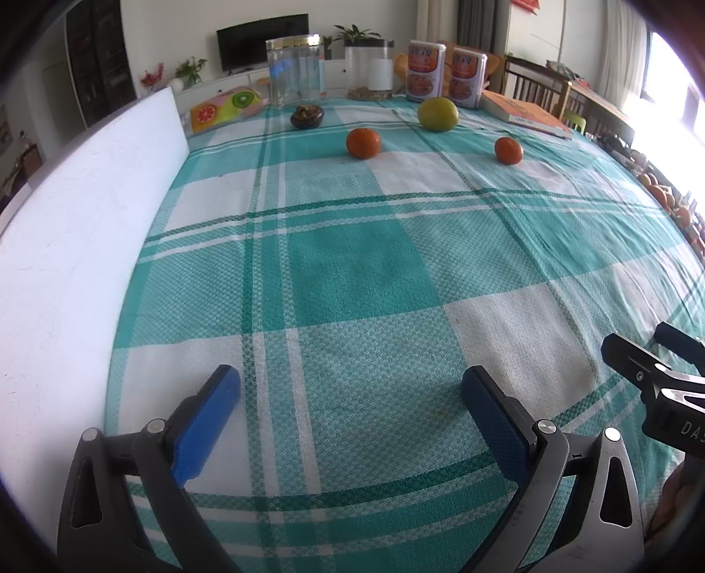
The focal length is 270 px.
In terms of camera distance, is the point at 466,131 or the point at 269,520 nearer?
the point at 269,520

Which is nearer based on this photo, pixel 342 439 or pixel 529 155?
pixel 342 439

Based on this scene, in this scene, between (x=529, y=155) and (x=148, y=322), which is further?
(x=529, y=155)

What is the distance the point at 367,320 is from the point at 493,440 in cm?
7.9

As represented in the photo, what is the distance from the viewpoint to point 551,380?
4.14 inches

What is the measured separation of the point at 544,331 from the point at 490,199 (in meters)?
0.120

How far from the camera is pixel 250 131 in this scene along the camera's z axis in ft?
0.981

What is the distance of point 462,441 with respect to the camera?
9.5 cm

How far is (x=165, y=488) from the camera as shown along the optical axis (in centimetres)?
4.0

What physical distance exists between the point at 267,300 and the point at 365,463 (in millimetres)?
92

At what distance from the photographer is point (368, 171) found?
0.216 metres

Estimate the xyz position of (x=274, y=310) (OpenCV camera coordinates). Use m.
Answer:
(-0.038, 0.010, 0.134)

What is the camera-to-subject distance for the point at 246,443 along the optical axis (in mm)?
95

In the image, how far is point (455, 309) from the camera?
5.24 inches

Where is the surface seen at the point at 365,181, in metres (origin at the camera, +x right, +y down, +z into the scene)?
(0.013, -0.089, 0.206)

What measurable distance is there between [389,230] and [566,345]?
131mm

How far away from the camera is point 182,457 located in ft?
0.184

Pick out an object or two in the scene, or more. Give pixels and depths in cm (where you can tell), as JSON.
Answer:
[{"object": "plain white board", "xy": [66, 246]}, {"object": "round yellow-green citrus fruit", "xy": [437, 113], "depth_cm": 26.3}, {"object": "woven tablecloth", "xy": [352, 264], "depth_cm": 15.2}]
